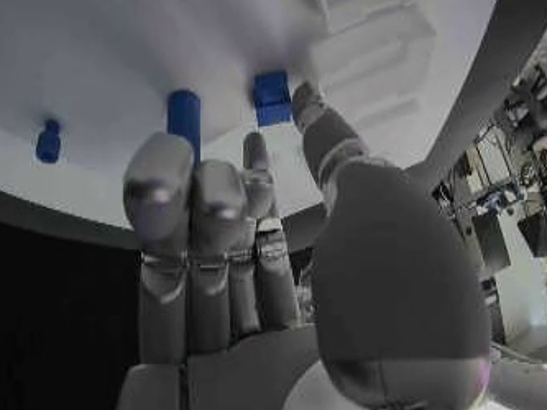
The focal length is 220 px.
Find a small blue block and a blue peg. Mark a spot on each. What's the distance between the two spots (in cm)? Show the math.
Small blue block: at (273, 97), depth ≈ 10.8 cm
Blue peg: at (183, 109), depth ≈ 9.0 cm
Offset across the image ≈ 4.1 cm
Depth offset = 10.8 − 9.0 = 1.8 cm
Distance = √(offset across the image² + depth offset²) = √(4.1² + 1.8²) = 4.5 cm
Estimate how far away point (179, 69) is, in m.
0.089
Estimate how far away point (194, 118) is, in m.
0.093
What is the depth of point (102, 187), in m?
0.143
